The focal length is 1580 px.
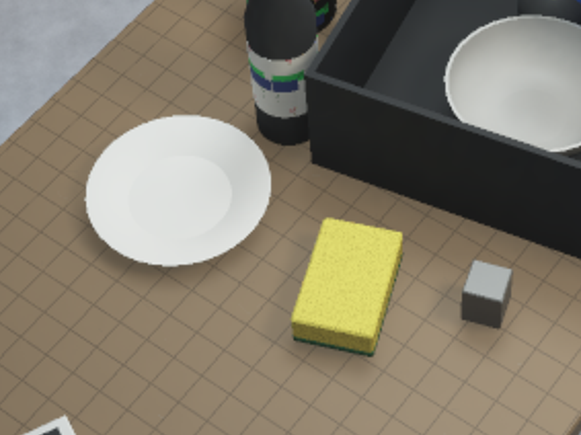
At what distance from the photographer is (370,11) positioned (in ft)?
4.53

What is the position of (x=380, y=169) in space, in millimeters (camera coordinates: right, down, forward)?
(77, -41, 1351)

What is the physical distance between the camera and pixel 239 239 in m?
1.33

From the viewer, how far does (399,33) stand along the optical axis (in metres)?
1.47

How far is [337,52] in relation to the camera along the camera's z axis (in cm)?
133.5

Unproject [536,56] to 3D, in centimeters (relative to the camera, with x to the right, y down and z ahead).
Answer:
(22.2, -14.5, 142.3)

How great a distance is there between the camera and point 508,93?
1417 millimetres

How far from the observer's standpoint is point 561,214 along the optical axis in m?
1.28

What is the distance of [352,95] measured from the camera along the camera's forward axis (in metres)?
1.29

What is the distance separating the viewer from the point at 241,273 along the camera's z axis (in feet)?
4.37

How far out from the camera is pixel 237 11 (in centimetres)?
150.5
